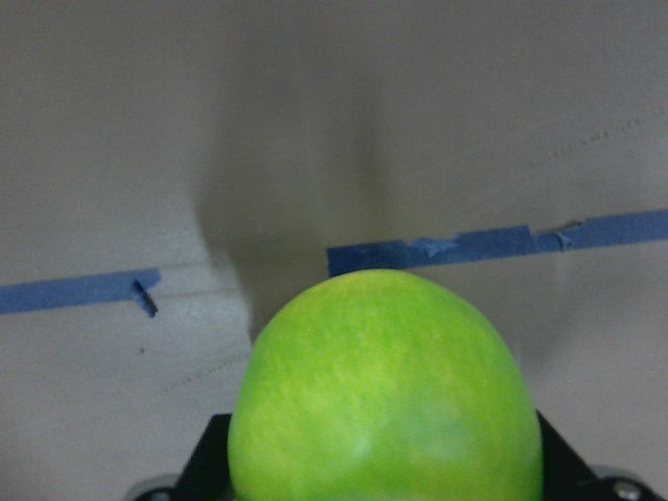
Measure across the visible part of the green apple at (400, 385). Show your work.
True size ≈ 7.8 cm
Endpoints: (241, 385), (524, 385)
Apparent size = 524 − 241 = 283 px
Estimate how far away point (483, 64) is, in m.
0.120
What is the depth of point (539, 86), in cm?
12.3
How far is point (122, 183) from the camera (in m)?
0.134
